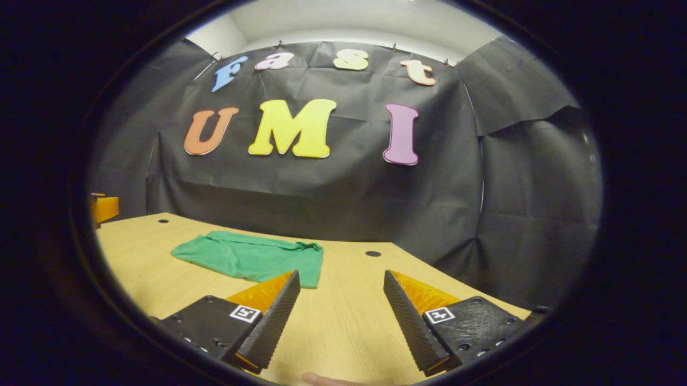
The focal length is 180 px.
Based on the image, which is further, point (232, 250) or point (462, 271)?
point (462, 271)

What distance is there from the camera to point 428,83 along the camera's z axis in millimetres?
665

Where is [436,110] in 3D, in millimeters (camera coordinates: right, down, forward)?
(462, -507, 670)

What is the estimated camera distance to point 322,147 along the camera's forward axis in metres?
0.636

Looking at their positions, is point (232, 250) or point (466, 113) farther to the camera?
point (466, 113)

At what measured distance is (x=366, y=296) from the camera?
12.16 inches

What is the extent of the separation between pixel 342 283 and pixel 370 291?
6.7cm

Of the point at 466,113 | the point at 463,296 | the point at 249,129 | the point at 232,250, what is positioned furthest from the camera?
the point at 466,113

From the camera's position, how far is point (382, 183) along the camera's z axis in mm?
663

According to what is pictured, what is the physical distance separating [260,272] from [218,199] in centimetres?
46.3

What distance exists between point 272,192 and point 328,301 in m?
0.486

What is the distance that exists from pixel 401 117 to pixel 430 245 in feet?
2.123

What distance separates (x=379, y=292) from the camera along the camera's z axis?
1.064 feet

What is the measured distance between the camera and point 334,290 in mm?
321

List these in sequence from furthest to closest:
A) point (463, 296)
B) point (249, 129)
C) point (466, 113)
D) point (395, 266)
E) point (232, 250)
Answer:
1. point (466, 113)
2. point (249, 129)
3. point (395, 266)
4. point (232, 250)
5. point (463, 296)

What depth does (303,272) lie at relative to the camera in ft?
1.202

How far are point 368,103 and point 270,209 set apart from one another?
66.9 centimetres

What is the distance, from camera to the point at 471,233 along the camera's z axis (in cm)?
62.8

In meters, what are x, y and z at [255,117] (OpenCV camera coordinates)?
(-0.407, -0.418, 0.620)

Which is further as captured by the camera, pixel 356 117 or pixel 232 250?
pixel 356 117

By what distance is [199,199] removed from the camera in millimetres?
563

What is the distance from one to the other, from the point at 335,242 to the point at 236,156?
0.583m

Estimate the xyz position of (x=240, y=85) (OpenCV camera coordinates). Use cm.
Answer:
(-57.5, -70.3, 60.1)
